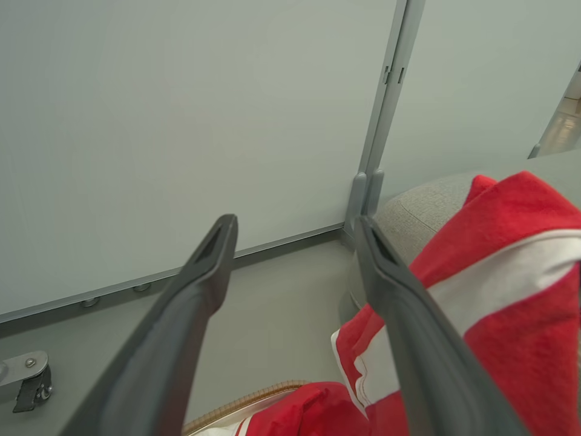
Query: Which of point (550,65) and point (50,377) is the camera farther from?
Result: point (550,65)
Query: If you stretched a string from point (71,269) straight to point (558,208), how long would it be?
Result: 0.652 m
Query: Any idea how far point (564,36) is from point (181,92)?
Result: 1.224 m
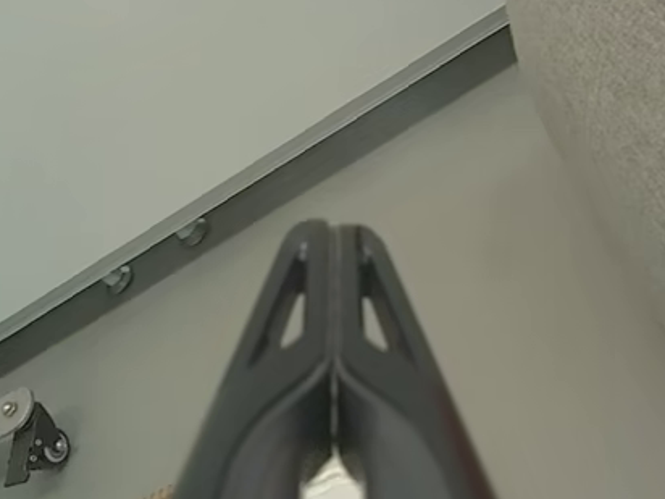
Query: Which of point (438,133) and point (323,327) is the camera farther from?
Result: point (438,133)
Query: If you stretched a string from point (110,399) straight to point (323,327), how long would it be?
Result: 0.750 m
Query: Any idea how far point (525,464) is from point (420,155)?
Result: 0.315 m
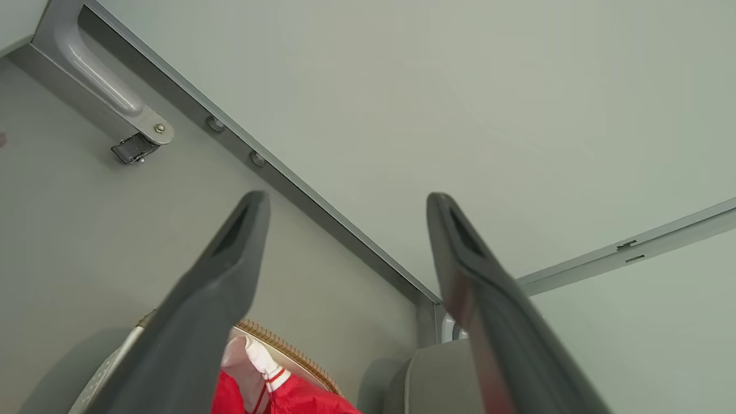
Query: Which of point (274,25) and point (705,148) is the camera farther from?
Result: point (705,148)
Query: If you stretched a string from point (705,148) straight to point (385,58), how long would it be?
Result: 0.515 m
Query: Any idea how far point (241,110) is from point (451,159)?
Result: 0.362 m
